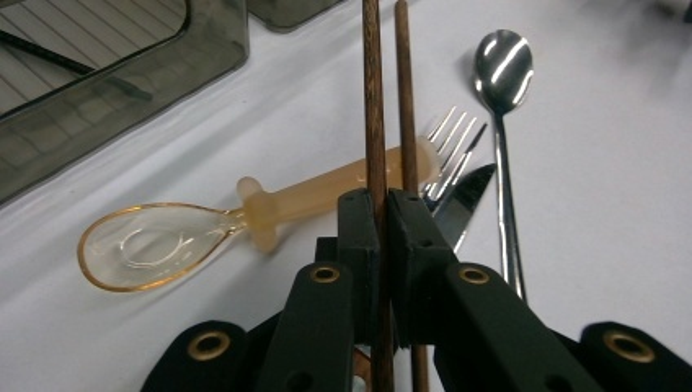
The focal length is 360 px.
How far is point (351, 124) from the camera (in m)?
0.17
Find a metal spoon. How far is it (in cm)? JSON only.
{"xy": [503, 61], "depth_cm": 19.6}
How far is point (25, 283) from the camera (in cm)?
11.4
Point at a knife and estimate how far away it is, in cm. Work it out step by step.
Position in the image: (452, 214)
Opposite edges: (445, 194), (473, 207)
Size in pixels = sqrt((473 - 445)^2 + (207 - 194)^2) = 31 px
Physical size: about 1.4 cm
Distance = focal length * physical size / size in pixels = 360 * 1.4 / 31 = 16.3 cm
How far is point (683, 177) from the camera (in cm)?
19.7
